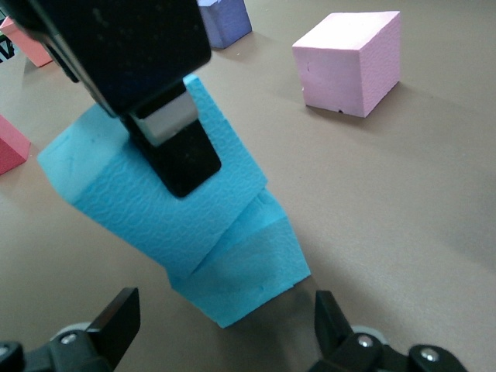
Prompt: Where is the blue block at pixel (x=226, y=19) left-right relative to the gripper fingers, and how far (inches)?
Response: Best guess: 0.8 inches left.

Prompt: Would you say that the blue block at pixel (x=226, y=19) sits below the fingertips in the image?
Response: No.

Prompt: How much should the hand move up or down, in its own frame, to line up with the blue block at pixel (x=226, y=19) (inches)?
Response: Go 10.9 inches up.

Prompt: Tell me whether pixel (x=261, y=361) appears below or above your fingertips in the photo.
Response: In the photo, pixel (x=261, y=361) is below the fingertips.

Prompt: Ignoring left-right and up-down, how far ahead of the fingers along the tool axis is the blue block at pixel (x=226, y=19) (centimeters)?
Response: 31.7 centimeters from the fingertips.

